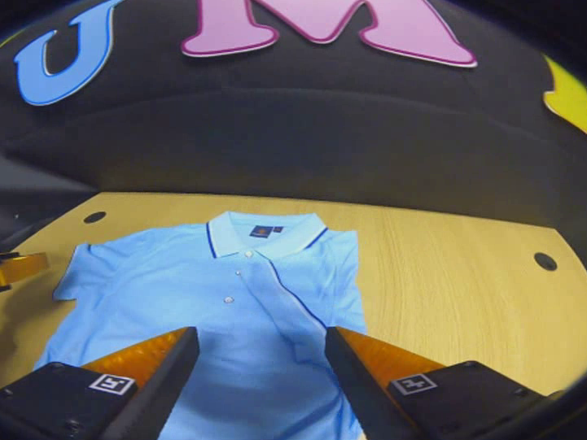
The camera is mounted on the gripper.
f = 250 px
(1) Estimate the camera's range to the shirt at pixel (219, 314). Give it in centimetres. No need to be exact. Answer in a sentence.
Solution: The shirt at pixel (219, 314) lies at roughly 24 centimetres from the camera.
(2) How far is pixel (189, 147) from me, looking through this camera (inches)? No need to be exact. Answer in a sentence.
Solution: From the viewpoint of this photo, pixel (189, 147) is 16 inches away.
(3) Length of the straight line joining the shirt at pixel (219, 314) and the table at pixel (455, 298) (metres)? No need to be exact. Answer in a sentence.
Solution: Going straight from the shirt at pixel (219, 314) to the table at pixel (455, 298) covers 0.30 metres.
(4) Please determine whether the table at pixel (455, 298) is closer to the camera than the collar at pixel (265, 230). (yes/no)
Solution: Yes.
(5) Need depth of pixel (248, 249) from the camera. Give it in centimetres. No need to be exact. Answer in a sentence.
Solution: The estimated depth of pixel (248, 249) from the camera is 33 centimetres.
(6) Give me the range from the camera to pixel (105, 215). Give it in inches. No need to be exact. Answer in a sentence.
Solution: From the lens, pixel (105, 215) is about 17 inches away.
